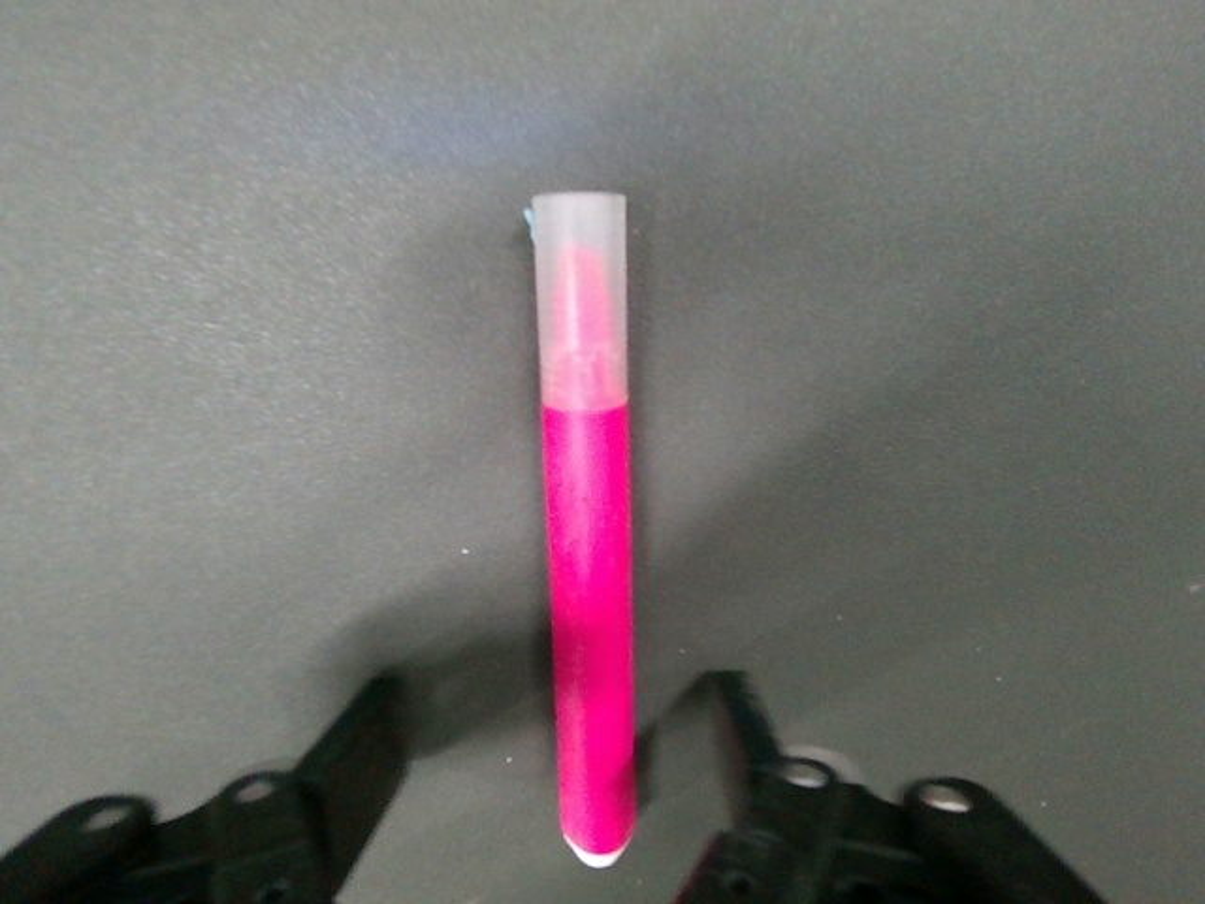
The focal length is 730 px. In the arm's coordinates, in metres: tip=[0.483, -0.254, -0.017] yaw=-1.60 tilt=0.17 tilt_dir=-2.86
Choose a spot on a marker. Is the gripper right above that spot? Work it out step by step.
Marker: at (586, 601)
Where the gripper would land: (562, 736)
Error right in the picture ≈ 0.007 m
Error up in the picture ≈ 0.042 m
Picture right, in the arm's axes = (cos(yaw), sin(yaw)) = (cos(-1.60), sin(-1.60)) = (-0.029, -1.000)
Picture up, in the arm's axes = (-sin(yaw), cos(yaw)) = (1.000, -0.029)
Move = error right × picture right + error up × picture up = 0.007 × (-0.029, -1.000) + 0.042 × (1.000, -0.029) = (0.042, -0.008) m
Goal = tip + move = (0.483, -0.254) + (0.042, -0.008) = (0.525, -0.262) m
Length of the move = √(0.042² + (-0.008)²) = 0.043 m
Lined up (within 0.02 m)? 0.043 ≥ 0.02, so no
